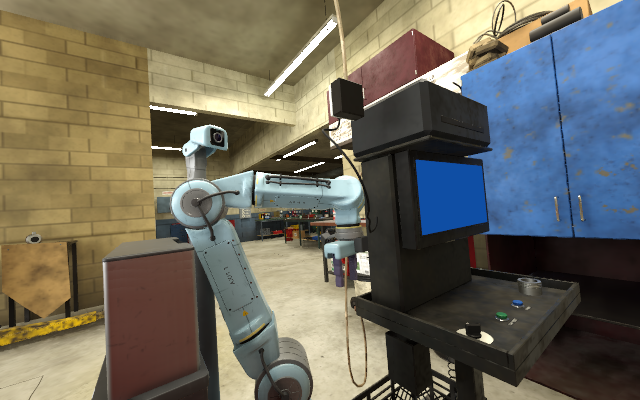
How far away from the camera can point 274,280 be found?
161.49 inches

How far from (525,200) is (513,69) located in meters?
0.747

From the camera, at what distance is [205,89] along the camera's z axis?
4.499 metres

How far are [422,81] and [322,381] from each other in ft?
5.959

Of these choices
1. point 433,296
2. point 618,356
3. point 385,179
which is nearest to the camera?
point 385,179

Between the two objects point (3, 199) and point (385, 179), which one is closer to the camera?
point (385, 179)

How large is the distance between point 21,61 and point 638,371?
22.164 ft

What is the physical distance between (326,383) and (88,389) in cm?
166.8

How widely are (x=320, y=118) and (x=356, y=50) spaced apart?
4.325ft

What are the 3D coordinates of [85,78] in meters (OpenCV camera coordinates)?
(-3.427, -1.776, 3.562)

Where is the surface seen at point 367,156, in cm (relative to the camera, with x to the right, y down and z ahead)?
(15.1, -13.8, 77.6)

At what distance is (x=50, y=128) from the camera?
332.0cm

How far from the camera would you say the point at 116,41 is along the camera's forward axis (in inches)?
149.63

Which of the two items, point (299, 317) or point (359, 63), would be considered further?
point (359, 63)

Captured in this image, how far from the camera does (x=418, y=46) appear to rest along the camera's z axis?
228.3 cm

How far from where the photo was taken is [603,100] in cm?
111.8

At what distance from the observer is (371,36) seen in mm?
3647

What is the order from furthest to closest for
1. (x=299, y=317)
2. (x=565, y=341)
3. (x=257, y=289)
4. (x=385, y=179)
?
(x=299, y=317), (x=565, y=341), (x=385, y=179), (x=257, y=289)

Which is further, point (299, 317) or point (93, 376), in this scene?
point (299, 317)

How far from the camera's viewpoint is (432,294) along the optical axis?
0.799 meters

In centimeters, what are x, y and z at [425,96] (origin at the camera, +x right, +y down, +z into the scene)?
(26.7, -26.2, 61.7)

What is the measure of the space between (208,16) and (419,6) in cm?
287.0

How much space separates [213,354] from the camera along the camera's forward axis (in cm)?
59.9
